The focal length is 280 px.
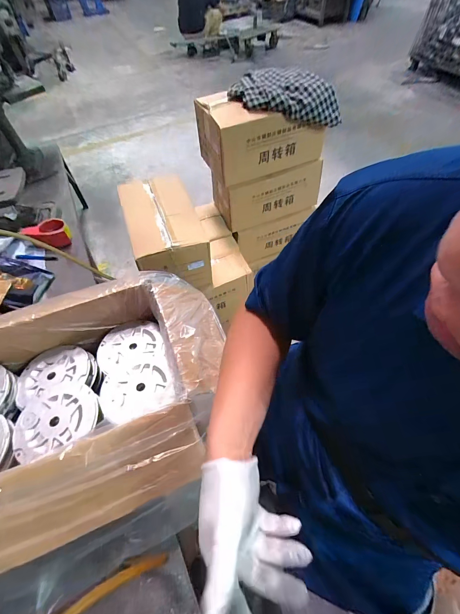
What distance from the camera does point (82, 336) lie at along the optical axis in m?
0.589

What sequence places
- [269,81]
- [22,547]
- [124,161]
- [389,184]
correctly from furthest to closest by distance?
1. [124,161]
2. [269,81]
3. [22,547]
4. [389,184]

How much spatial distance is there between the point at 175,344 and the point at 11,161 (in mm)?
1649

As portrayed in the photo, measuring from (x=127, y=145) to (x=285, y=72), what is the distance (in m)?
1.768

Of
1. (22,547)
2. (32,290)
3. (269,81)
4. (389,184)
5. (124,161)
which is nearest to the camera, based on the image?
(389,184)

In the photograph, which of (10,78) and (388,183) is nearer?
(388,183)

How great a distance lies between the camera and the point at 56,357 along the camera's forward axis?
56.2 centimetres

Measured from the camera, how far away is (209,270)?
3.426 feet

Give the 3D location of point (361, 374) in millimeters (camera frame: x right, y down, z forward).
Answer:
(114, 58, 244)

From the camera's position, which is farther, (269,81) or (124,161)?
(124,161)

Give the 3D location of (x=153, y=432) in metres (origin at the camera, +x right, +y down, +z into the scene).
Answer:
(-0.110, 0.182, 0.407)

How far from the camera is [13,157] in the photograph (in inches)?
56.87

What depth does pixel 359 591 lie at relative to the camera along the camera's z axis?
14.66 inches

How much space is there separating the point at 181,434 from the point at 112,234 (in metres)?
1.520

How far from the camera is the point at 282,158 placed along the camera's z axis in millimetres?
1046

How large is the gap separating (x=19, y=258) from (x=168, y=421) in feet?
2.655

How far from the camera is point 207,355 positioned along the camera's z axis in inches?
19.73

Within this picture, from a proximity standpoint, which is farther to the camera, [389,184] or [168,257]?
[168,257]

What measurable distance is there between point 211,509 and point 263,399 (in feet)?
0.422

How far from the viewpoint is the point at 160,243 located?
131.0 cm

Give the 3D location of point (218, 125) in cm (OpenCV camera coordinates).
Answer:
(-3.6, -59.0, 91.3)

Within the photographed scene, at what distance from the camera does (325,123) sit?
0.952m

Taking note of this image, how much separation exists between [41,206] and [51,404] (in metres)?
1.210
